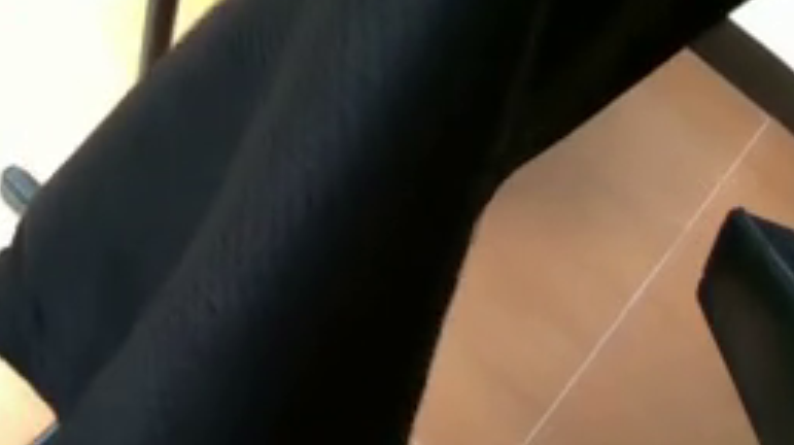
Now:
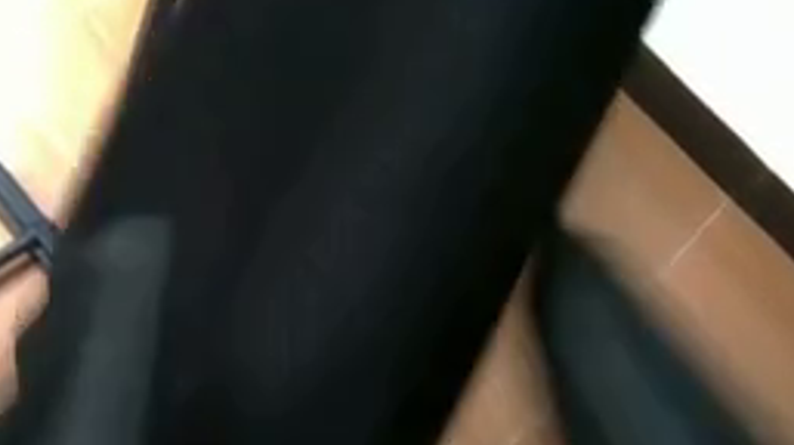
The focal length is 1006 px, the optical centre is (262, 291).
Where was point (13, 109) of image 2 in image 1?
[34, 111]
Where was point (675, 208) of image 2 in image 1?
[715, 134]
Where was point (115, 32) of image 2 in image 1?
[127, 19]
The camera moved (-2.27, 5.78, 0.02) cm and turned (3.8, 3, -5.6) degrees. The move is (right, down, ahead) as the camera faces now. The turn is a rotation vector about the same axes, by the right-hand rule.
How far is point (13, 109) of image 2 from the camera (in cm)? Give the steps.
Same point in image 1: (34, 111)
Lens distortion: small
Without the rotation = (34, 111) rotated by (-3.8, -3, 5.6) degrees = (-4, 153)
Shift in y = 153 − 109 = 44 px
Pixels from centre = 153 − 291 = -138 px
Depth = (focal length × move down − pixels from centre × move ahead) / shift = (1006 × 5.78 − (-138) × 0.02) / 44 = (5814.68 − (-2.76)) / 44 = 5817.44 / 44 = 132.2 cm
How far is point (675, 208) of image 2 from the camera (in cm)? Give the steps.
Same point in image 1: (715, 134)
Lens distortion: small
Without the rotation = (715, 134) rotated by (-3.8, -3, 5.6) degrees = (660, 245)
Shift in y = 245 − 208 = 37 px
Pixels from centre = 245 − 291 = -46 px
Depth = (focal length × move down − pixels from centre × move ahead) / shift = (1006 × 5.78 − (-46) × 0.02) / 37 = (5814.68 − (-0.92)) / 37 = 5815.6 / 37 = 157.2 cm
